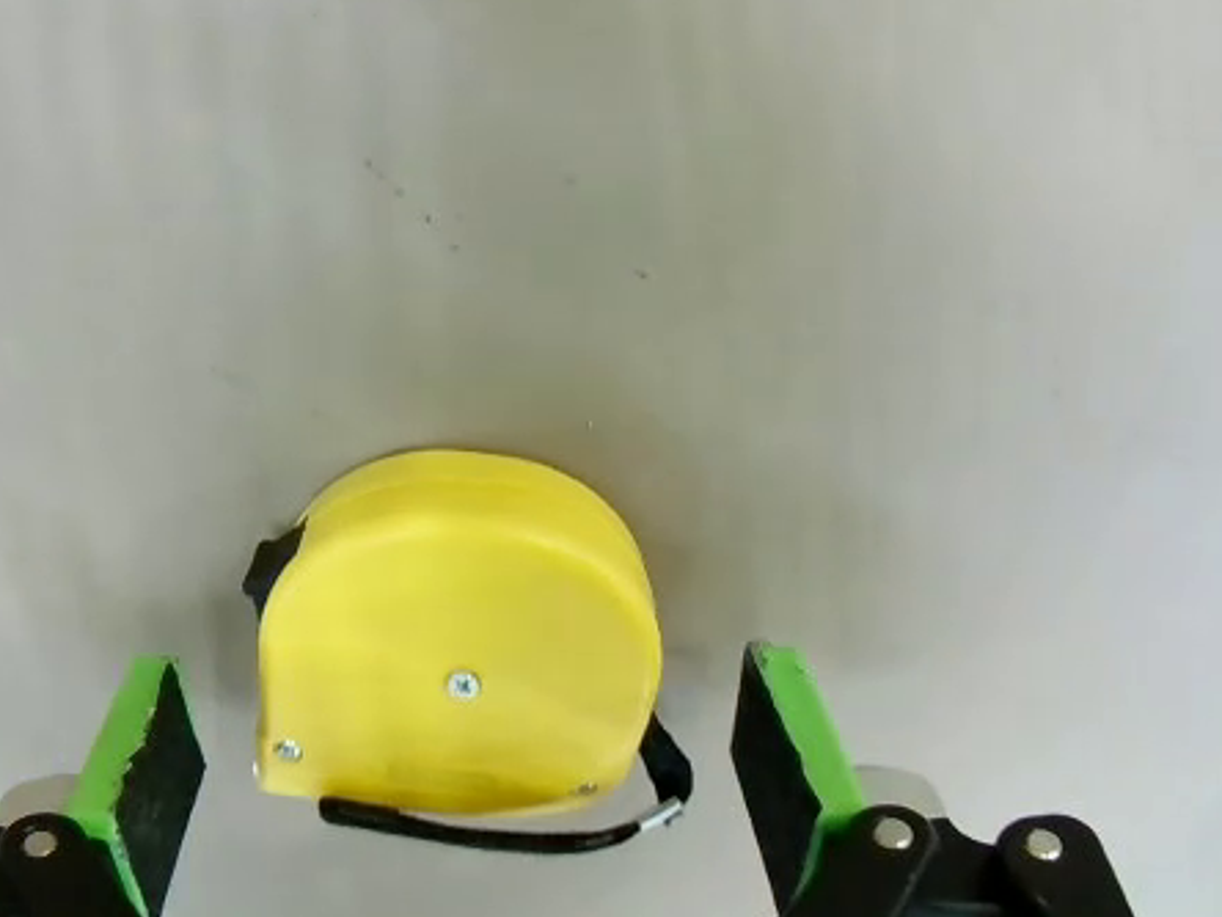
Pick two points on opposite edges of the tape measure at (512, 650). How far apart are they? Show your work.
Actual size ≈ 5.6 cm
Endpoints: (257, 669), (661, 639)
Apparent size = √((661 - 257)² + (669 - 639)²) = 405 px
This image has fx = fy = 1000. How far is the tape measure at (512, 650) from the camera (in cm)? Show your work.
Depth = focal length × actual size / apparent size = 1000 × 5.6 / 405 = 13.8 cm
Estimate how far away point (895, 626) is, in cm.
15.5
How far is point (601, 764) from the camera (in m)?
0.14
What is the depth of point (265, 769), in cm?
14.0
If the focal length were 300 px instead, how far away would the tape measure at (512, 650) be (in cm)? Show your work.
Depth = focal length × actual size / apparent size = 300 × 5.6 / 405 = 4.1 cm
